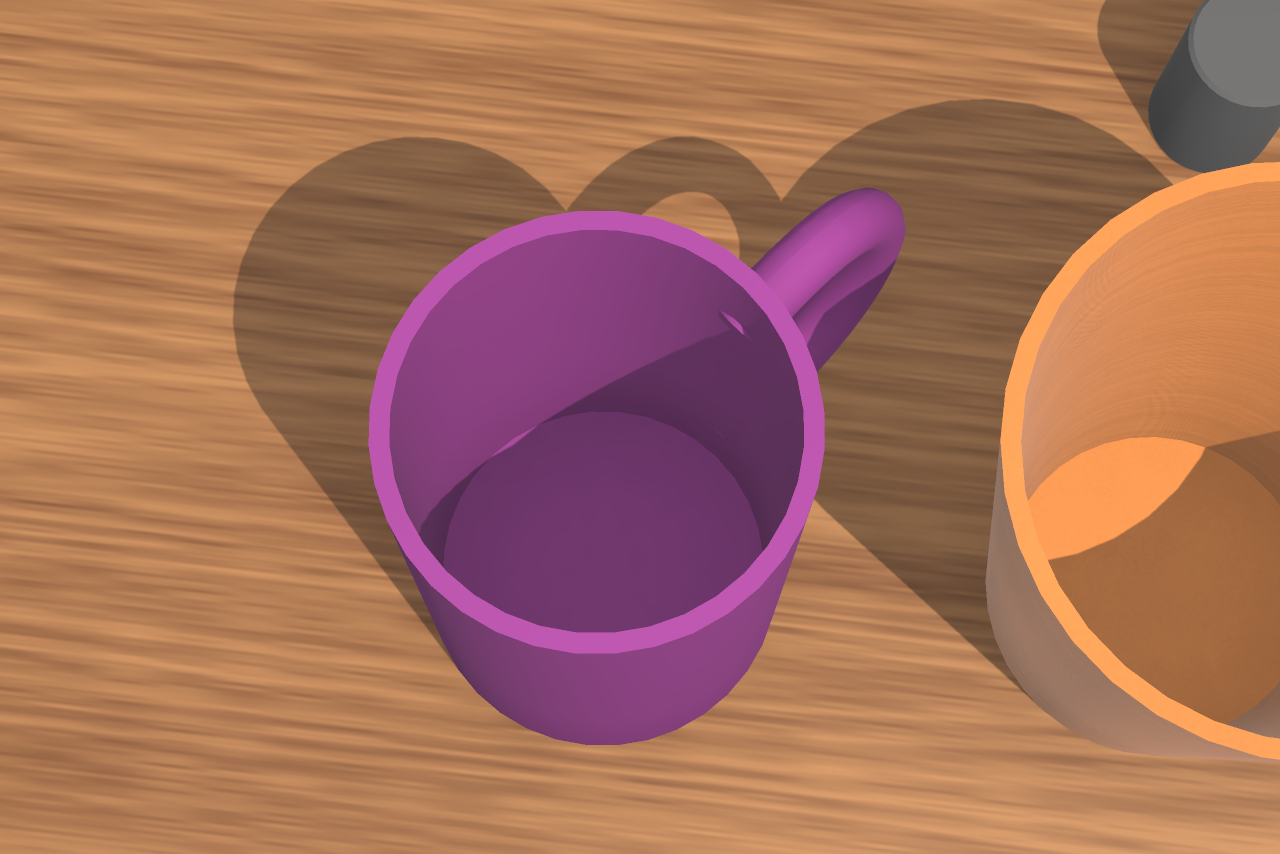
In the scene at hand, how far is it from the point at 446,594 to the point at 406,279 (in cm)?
14.2

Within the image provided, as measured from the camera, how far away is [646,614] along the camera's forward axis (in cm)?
46.7

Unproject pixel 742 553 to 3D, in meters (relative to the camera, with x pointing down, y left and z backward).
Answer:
(0.024, -0.019, -0.470)

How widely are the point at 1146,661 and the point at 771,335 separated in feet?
0.438

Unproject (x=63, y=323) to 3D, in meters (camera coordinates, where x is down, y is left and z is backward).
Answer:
(-0.020, 0.112, -0.484)

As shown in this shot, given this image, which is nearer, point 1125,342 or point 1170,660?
point 1125,342

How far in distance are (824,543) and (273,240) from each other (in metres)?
0.122

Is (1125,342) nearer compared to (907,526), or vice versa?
(1125,342)

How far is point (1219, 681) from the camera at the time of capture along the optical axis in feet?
1.524

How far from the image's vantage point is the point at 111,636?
469 mm

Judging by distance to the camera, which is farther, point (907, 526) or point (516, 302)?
point (907, 526)

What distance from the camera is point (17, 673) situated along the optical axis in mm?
468

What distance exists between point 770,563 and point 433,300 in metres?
0.063

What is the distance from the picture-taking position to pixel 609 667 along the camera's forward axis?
1.205ft

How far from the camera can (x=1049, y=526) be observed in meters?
0.471

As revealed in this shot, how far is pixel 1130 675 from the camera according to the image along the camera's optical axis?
0.356 metres

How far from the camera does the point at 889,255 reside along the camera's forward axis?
41.7cm
